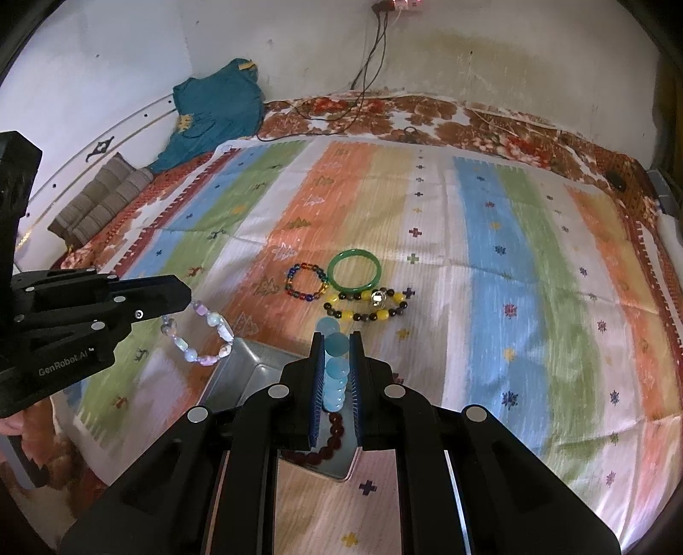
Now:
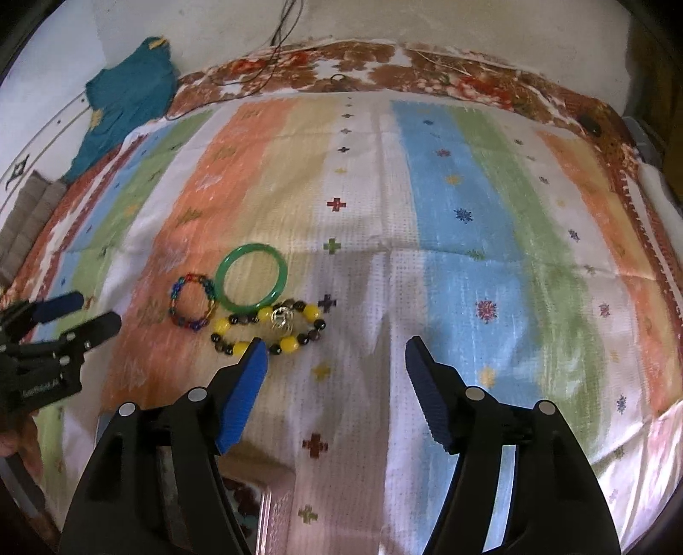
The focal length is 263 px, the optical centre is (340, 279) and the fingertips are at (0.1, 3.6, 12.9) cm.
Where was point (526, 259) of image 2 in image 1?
[540, 282]
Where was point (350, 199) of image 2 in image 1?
[424, 230]
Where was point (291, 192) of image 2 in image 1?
[383, 221]
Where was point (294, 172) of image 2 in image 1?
[383, 206]
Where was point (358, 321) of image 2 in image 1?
[428, 306]
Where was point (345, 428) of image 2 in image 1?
[416, 370]
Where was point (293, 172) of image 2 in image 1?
[382, 206]
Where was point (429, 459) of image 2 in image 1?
[469, 399]
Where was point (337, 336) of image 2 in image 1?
[414, 313]
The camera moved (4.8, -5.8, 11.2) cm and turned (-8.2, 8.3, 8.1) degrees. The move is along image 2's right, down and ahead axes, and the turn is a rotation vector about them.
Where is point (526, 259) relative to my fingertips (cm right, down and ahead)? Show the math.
In image 1: (540, 282)
Lens distortion: too large to triangulate
Estimated depth ≈ 23.2 cm
Right of the camera ≈ 20.0 cm
Down from the camera ≈ -2.1 cm
Offset = (right, down, depth) − fingertips = (20.0, -2.1, 23.2) − (0.1, 3.6, 12.9) = (19.9, -5.7, 10.3) cm
Between the fingers? no
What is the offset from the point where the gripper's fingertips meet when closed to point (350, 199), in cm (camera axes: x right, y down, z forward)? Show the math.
In image 1: (424, 230)
Lens distortion: too large to triangulate
Estimated depth ≈ 27.8 cm
Right of the camera ≈ 1.1 cm
Down from the camera ≈ -8.8 cm
Offset = (right, down, depth) − fingertips = (1.1, -8.8, 27.8) − (0.1, 3.6, 12.9) = (1.0, -12.4, 14.9) cm
Between the fingers? no
